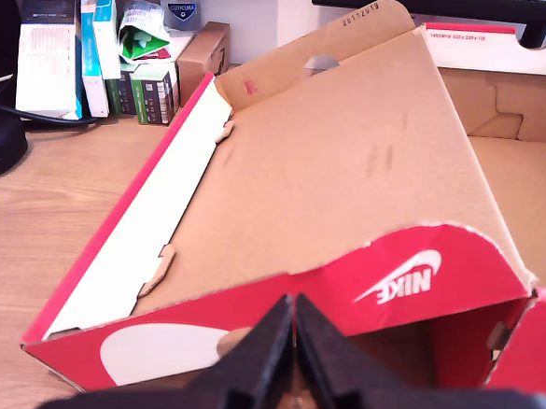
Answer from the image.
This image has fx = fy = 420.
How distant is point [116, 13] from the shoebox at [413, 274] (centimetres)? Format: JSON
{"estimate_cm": 47.5}

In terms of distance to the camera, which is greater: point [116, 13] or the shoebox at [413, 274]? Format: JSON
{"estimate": "point [116, 13]"}

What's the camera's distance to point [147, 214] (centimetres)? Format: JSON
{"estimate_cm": 27.7}

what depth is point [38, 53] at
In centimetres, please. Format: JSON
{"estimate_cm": 40.3}

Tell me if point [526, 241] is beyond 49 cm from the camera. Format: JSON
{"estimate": false}

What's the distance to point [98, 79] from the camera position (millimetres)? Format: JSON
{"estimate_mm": 406}

